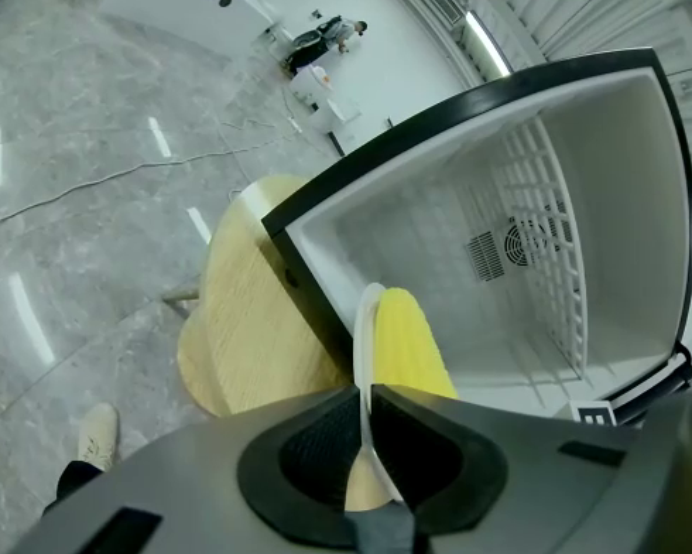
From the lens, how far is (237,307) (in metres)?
0.211

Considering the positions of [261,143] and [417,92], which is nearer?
[261,143]

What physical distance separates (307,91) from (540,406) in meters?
3.644

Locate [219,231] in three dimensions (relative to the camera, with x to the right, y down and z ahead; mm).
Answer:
(-144, -52, 223)

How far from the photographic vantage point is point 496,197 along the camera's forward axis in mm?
285

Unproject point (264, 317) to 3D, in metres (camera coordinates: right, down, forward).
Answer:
(-0.093, 0.046, 0.235)

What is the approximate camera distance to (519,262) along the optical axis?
0.305m

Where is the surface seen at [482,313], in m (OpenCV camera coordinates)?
(0.263, 0.070, 0.362)

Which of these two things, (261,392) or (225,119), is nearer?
(261,392)

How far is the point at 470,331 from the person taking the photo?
1.250 feet

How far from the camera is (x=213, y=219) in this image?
973 millimetres

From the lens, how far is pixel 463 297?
1.199 ft

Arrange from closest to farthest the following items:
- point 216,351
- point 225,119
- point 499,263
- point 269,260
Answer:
point 216,351, point 269,260, point 499,263, point 225,119

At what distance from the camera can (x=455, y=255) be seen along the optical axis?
345 mm

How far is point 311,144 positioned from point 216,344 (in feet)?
8.839

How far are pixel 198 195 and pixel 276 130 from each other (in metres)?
1.284

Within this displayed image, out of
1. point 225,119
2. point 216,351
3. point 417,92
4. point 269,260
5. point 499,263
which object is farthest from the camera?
point 417,92

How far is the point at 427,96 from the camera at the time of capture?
2227mm

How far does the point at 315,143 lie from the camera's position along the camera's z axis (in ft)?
8.013

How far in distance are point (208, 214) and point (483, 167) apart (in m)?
1.138

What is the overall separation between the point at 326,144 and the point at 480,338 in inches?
125.20

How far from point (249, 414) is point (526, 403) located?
12.79 inches

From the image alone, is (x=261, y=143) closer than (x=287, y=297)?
No
